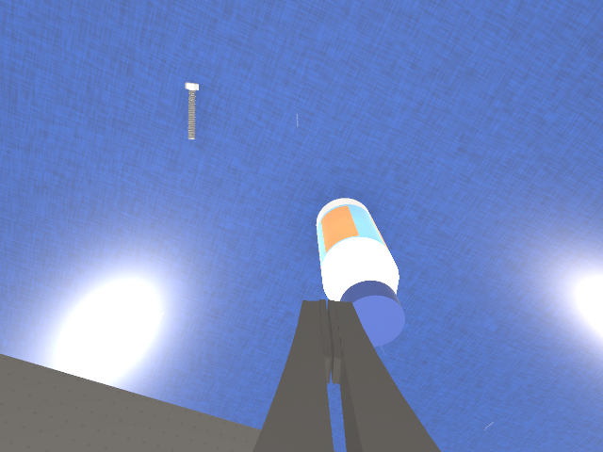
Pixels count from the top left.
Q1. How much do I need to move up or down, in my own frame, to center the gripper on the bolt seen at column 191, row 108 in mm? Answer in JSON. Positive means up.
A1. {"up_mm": 52}

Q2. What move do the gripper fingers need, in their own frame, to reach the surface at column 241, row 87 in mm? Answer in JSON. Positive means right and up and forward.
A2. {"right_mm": -49, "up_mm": 66, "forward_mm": 161}

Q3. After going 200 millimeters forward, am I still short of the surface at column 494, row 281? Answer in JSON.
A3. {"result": false}

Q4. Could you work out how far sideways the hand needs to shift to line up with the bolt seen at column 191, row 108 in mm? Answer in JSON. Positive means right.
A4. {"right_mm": -83}

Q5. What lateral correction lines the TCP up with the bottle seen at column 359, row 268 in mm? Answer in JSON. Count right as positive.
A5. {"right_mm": 22}

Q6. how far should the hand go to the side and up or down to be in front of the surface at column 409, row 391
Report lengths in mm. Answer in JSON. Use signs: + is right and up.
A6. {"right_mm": 99, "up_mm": -216}

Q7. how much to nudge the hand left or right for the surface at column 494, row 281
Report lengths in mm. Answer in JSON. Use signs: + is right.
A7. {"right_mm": 156}

